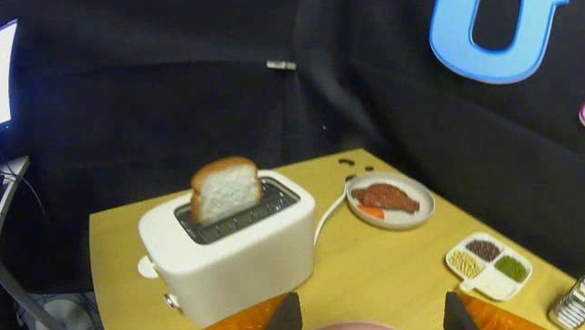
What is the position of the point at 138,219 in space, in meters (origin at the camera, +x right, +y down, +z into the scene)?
(-0.347, 0.124, 0.588)

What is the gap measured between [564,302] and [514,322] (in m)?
0.43

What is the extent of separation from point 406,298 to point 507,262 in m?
0.22

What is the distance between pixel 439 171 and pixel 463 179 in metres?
0.07

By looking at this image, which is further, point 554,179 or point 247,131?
point 247,131

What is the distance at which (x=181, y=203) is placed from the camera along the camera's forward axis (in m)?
0.36

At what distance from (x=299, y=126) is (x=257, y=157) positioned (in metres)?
0.21

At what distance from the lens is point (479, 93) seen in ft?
1.81

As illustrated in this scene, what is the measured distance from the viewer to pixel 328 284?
447 millimetres

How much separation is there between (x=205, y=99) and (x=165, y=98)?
0.14 m

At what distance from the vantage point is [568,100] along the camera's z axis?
375mm

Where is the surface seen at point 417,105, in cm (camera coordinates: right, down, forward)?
(31.4, -18.2, 71.8)

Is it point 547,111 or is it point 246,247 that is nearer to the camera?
point 246,247

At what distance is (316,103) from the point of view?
106.0cm

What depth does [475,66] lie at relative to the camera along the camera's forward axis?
1.781 ft

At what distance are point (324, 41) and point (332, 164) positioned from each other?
1.639ft

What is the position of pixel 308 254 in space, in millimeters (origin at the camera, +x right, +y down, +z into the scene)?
(19, 147, 417)

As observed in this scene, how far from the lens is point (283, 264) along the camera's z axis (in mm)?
382

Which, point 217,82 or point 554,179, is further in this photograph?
point 217,82

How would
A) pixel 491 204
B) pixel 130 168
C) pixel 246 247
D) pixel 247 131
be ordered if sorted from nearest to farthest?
pixel 246 247
pixel 491 204
pixel 130 168
pixel 247 131

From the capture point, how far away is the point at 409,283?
1.424 ft

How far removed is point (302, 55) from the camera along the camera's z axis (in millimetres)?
997

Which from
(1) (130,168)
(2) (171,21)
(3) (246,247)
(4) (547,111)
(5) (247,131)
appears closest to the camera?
(3) (246,247)
